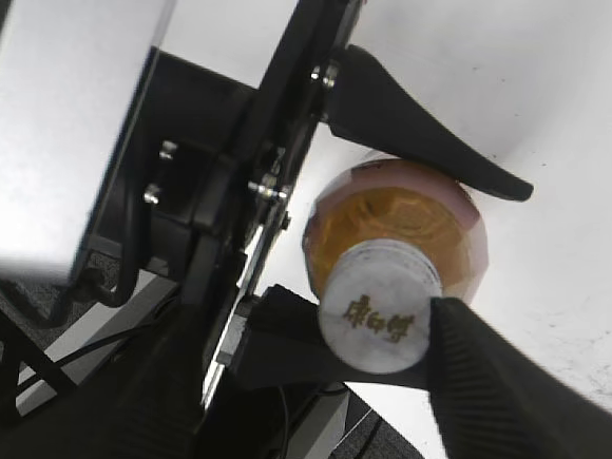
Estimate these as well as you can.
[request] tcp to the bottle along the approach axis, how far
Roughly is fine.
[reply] 1 cm.
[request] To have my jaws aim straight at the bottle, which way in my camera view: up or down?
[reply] Up.
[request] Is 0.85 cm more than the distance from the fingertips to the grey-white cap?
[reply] No.
